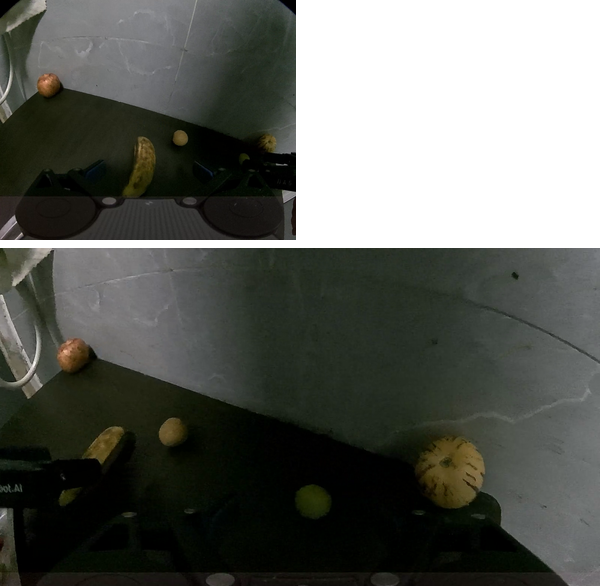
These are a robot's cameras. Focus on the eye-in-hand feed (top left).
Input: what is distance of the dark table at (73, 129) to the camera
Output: 22.9 centimeters
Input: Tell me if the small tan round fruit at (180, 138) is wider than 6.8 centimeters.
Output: No
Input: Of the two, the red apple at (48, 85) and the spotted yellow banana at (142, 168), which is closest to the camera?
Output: The spotted yellow banana
